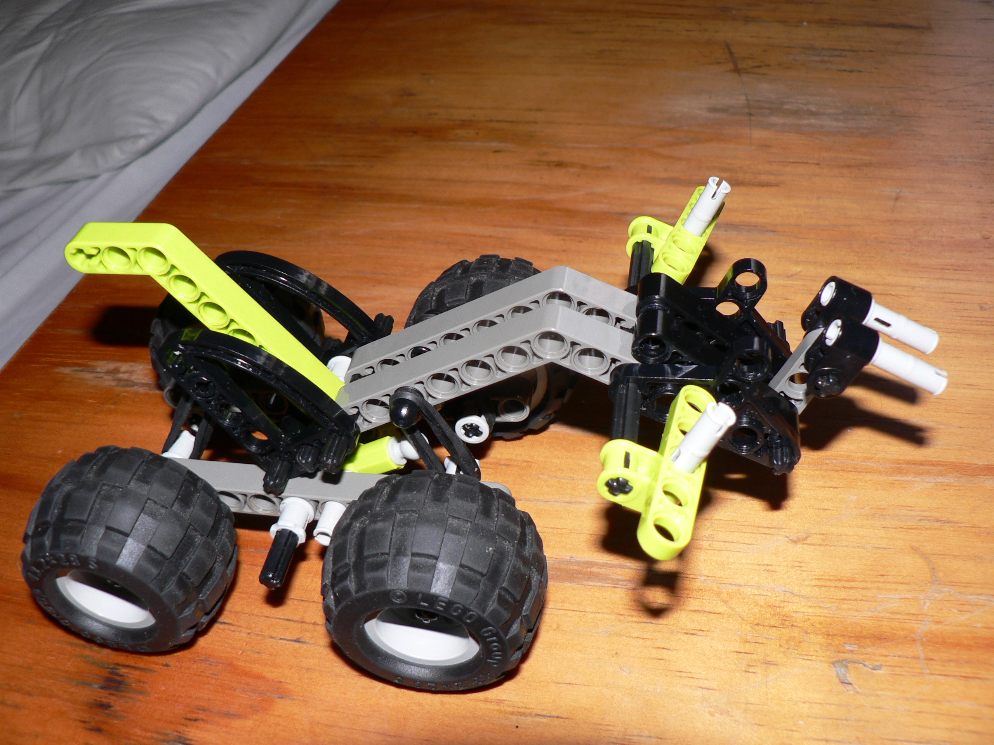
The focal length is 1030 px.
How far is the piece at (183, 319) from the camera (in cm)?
25.6
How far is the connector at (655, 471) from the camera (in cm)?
17.5
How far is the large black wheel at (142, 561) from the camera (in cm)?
20.7
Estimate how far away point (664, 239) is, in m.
0.21
